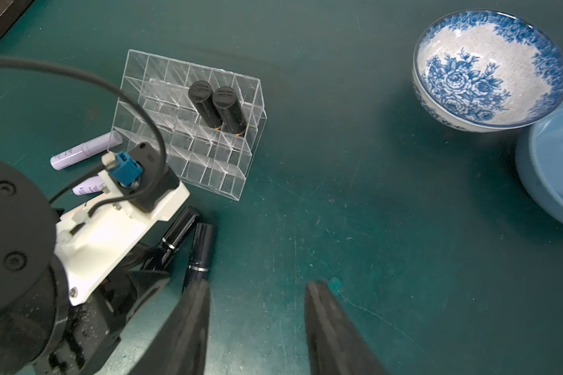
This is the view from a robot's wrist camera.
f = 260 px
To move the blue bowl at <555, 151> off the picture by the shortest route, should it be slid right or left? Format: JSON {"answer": "right"}
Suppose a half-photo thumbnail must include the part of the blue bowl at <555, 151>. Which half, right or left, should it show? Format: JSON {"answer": "right"}
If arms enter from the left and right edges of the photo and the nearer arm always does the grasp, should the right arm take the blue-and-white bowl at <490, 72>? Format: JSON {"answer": "yes"}
